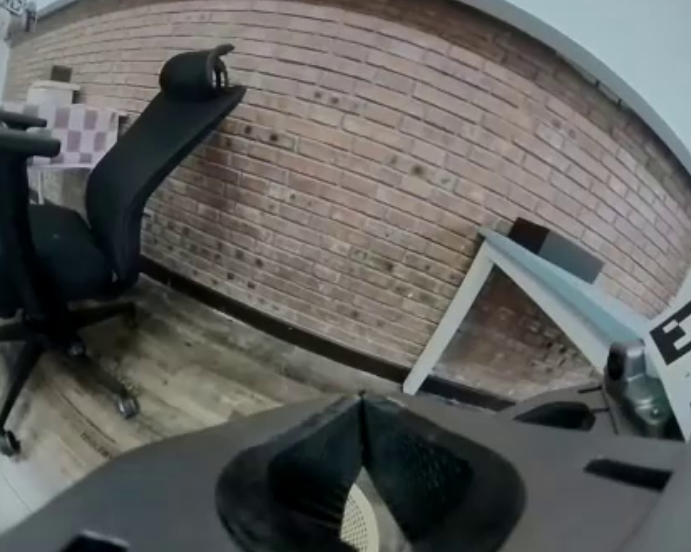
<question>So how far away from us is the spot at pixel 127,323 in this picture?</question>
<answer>84.2 centimeters</answer>
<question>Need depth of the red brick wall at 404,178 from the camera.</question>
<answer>79.0 centimeters</answer>
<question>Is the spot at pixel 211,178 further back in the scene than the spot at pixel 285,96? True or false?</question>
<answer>true</answer>
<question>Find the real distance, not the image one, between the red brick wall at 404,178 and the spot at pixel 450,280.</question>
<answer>40.5 centimeters</answer>
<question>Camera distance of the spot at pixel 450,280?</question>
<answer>88.8 centimeters</answer>
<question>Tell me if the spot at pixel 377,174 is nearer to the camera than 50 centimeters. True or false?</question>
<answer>false</answer>
